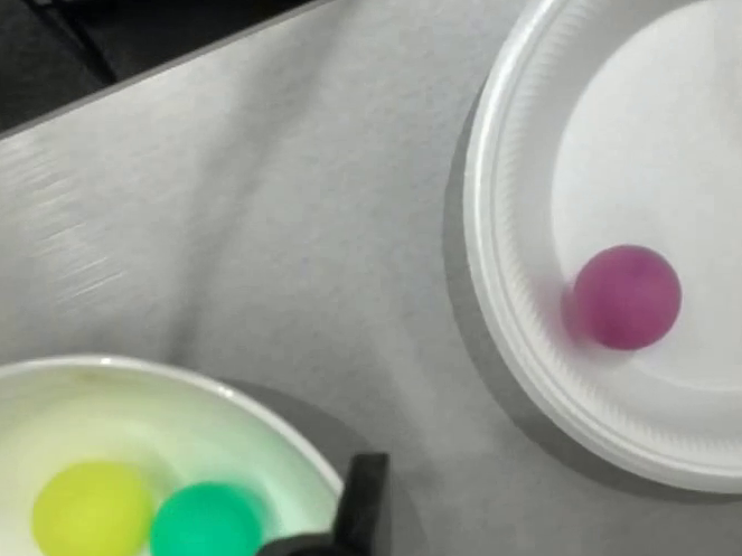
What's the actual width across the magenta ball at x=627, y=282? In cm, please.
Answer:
Approximately 3.8 cm.
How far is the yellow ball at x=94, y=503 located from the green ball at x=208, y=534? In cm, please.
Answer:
I get 4.2 cm.
